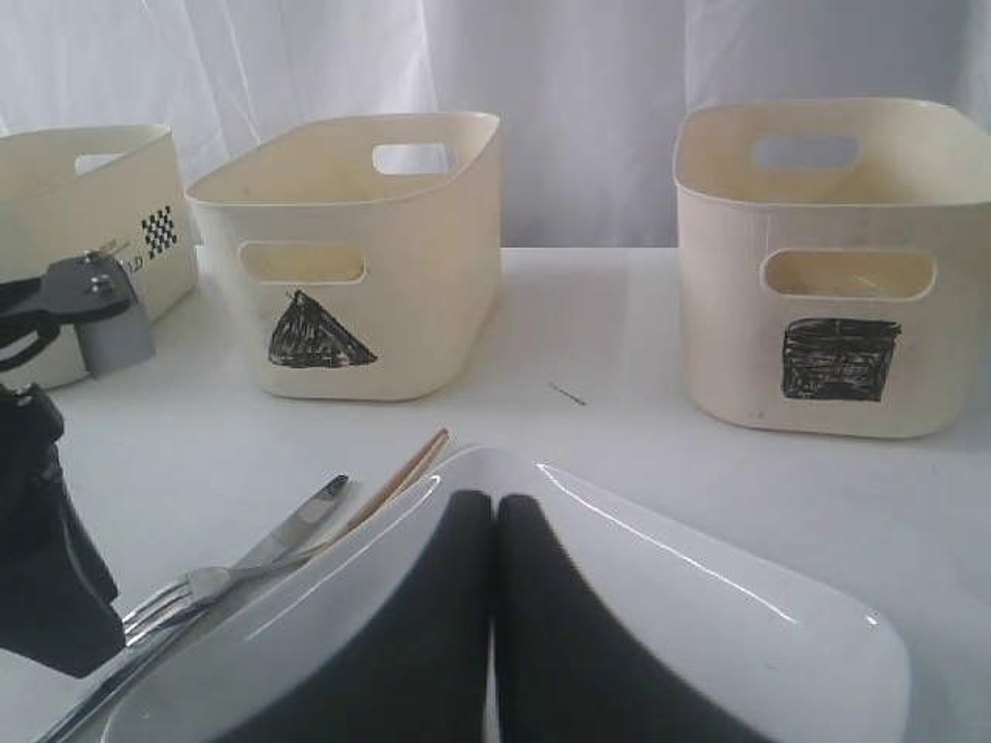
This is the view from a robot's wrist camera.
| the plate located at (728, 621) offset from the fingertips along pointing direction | 6.6 inches. |
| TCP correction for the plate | Right 4.1 inches; down 6.1 inches. |
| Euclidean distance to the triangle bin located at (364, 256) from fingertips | 13.9 inches. |
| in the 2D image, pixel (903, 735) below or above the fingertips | Below. |
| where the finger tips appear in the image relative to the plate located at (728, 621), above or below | Above. |
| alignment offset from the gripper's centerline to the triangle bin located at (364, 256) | Left 2.8 inches; down 1.3 inches. |
